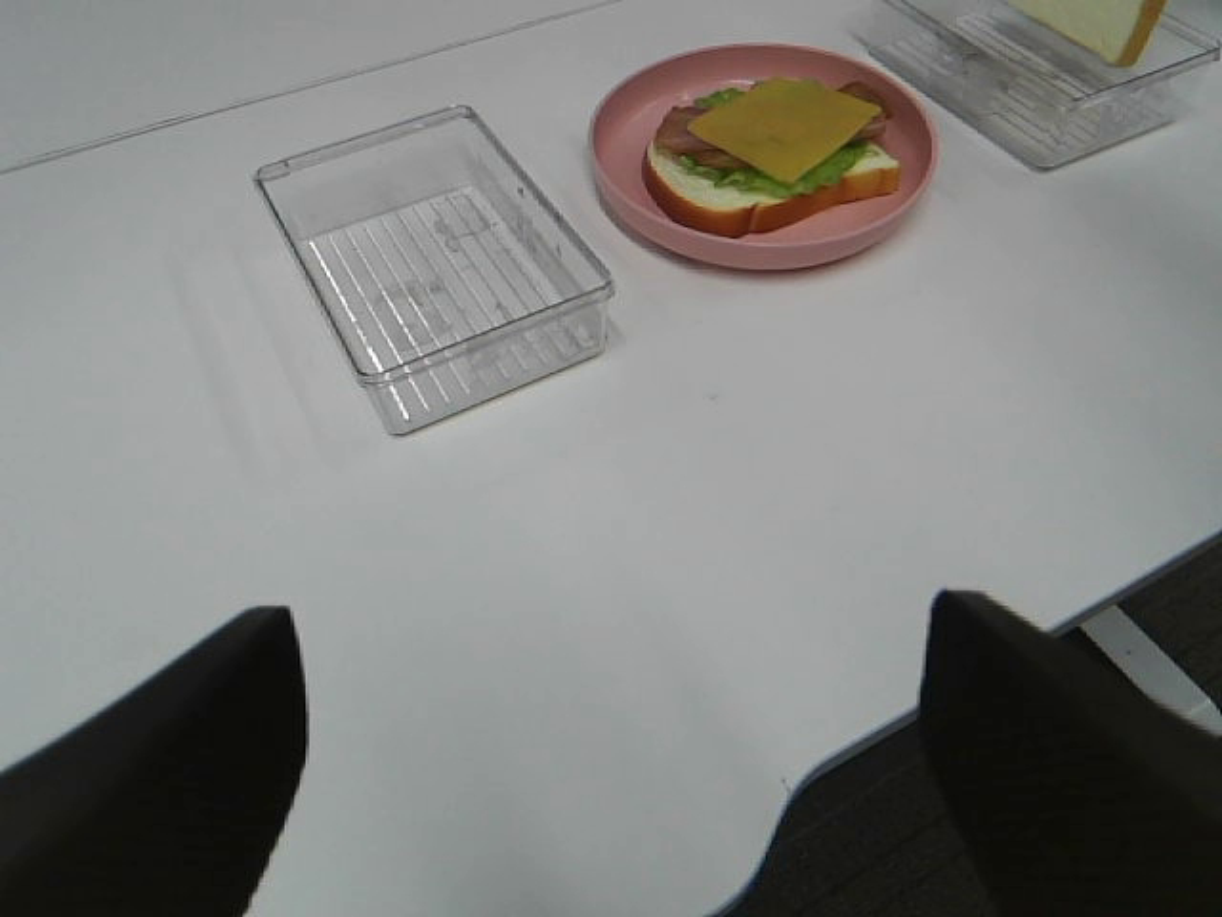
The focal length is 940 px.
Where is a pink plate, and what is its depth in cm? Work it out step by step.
Position in the image: (625, 123)
Opposite edges: (594, 156), (936, 156)
Apparent size = 936 − 594 = 342 px
True size ≈ 20.4 cm
Depth = focal length × true size ÷ apparent size = 940 × 20.4 ÷ 342 = 56.1 cm
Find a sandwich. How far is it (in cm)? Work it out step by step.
Position in the image: (757, 157)
Opposite edges: (646, 184), (885, 124)
Apparent size = √((885 − 646)² + (184 − 124)²) = 246 px
True size ≈ 15.0 cm
Depth = focal length × true size ÷ apparent size = 940 × 15.0 ÷ 246 = 57.3 cm
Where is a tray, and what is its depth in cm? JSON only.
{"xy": [461, 291], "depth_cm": 53.4}
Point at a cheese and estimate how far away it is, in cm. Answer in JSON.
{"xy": [783, 125], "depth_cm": 56.7}
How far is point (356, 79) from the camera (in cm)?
68.5
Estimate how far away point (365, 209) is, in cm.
57.7
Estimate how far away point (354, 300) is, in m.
0.531
